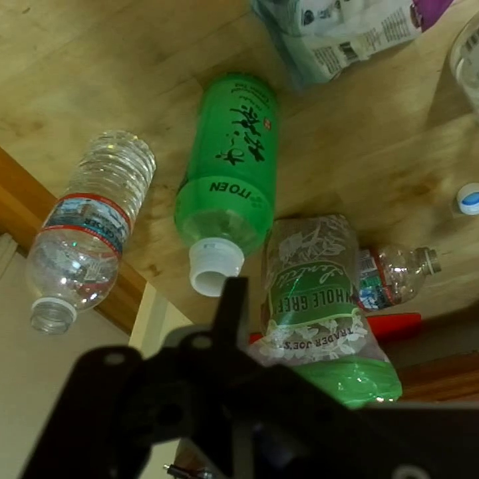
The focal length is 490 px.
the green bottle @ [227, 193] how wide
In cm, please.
The green bottle @ [227, 193]: about 5.7 cm.
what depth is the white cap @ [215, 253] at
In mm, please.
Roughly 267 mm from the viewpoint.
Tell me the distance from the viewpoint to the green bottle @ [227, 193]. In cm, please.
28.8 cm or so.
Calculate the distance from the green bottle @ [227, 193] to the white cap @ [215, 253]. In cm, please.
The distance is about 4.0 cm.
